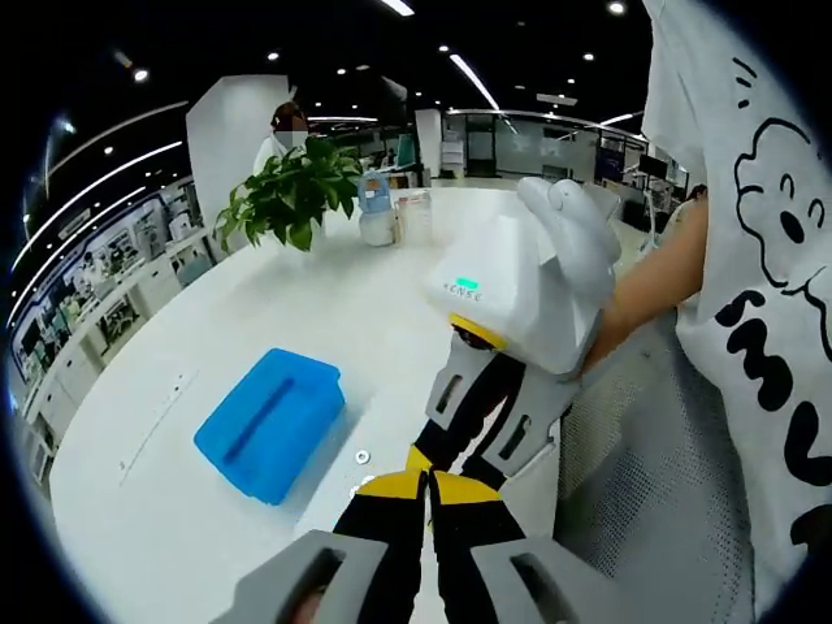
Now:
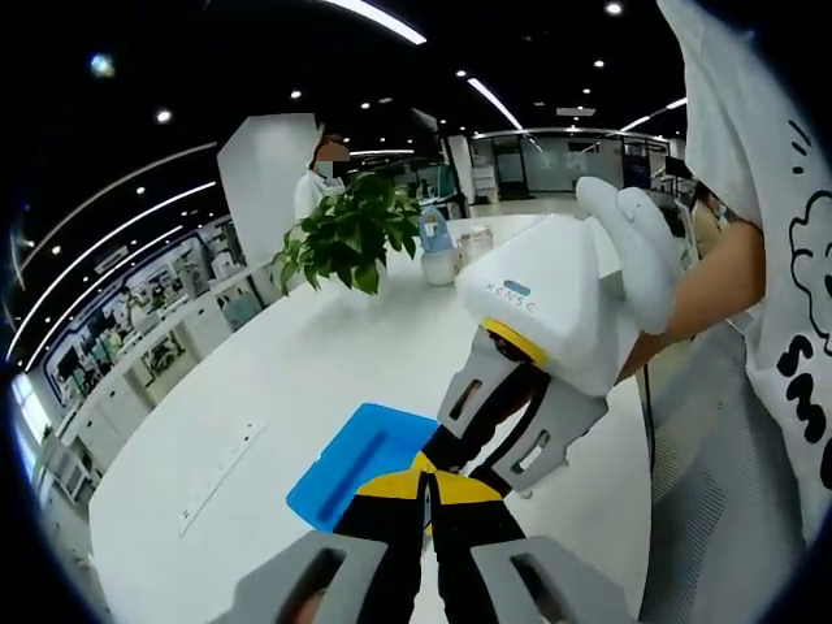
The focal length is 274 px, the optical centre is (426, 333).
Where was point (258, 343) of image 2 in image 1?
[200, 300]
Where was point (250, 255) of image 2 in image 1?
[207, 216]
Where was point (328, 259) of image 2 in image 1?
[265, 216]
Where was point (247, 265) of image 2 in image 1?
[204, 227]
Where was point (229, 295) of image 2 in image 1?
[184, 258]
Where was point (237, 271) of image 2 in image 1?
[193, 232]
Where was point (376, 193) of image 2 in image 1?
[321, 154]
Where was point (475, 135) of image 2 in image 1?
[449, 111]
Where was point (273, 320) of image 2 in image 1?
[217, 278]
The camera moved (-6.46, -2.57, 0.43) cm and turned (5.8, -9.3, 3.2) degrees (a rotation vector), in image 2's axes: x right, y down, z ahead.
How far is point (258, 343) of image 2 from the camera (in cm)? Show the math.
Same point in image 1: (200, 300)
Lens distortion: too large to triangulate
Depth by eye ≈ 68.6 cm
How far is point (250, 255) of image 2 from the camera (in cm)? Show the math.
Same point in image 1: (207, 216)
Lens distortion: too large to triangulate
Depth by eye ≈ 206.6 cm
